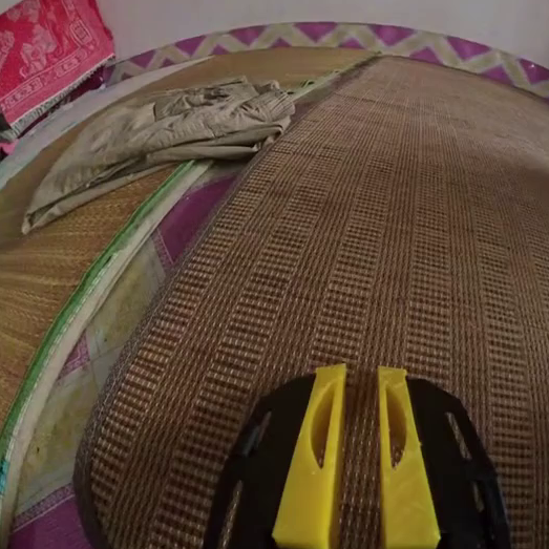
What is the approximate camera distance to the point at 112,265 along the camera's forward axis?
1.037 ft

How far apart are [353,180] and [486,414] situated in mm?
305

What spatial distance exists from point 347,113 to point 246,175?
0.994ft

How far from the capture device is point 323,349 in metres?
0.209

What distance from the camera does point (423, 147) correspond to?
0.436 metres

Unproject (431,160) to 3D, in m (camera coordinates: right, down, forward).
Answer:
(0.220, -0.188, 0.403)

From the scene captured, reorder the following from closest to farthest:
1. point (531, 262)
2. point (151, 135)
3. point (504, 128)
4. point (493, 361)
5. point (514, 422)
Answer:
point (514, 422), point (493, 361), point (531, 262), point (151, 135), point (504, 128)

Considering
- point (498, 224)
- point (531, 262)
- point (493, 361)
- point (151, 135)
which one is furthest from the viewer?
point (151, 135)

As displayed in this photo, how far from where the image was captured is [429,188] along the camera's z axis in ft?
1.129

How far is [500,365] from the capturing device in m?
0.174

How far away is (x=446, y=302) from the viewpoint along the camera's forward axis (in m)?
0.221

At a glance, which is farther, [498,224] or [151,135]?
[151,135]

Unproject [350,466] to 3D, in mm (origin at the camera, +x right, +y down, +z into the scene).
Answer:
(41, 113, 147)

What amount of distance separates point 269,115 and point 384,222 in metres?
0.273

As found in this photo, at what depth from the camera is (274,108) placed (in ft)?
1.469

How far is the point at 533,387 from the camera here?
0.508ft

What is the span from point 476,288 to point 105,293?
0.373 metres

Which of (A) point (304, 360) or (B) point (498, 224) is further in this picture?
(B) point (498, 224)

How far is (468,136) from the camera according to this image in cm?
49.2

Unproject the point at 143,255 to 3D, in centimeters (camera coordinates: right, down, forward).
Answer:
(-15.3, -2.8, 34.4)

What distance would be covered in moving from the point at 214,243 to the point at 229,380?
0.149 m

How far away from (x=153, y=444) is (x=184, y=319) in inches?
4.00
